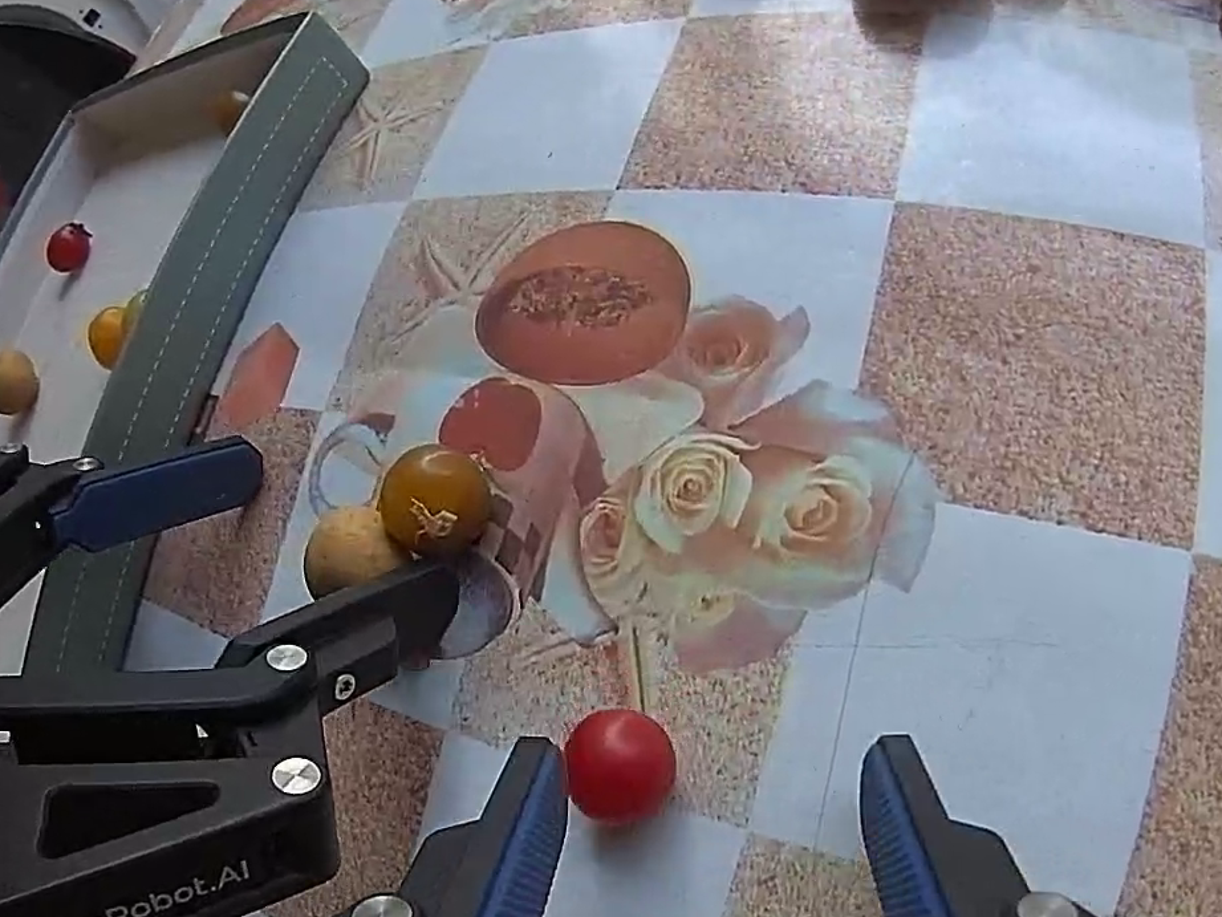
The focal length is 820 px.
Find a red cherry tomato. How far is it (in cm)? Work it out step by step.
Location: (622, 765)
Edge pixels: (614, 709), (627, 822)
Apparent size = sqrt((627 - 614)^2 + (822 - 709)^2) = 114 px
True size: about 1.9 cm
Depth = focal length * true size / apparent size = 820 * 1.9 / 114 = 13.7 cm
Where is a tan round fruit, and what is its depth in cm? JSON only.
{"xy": [349, 550], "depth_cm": 15.4}
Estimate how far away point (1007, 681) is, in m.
0.130
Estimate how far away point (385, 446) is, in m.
0.182
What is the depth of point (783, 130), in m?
0.169
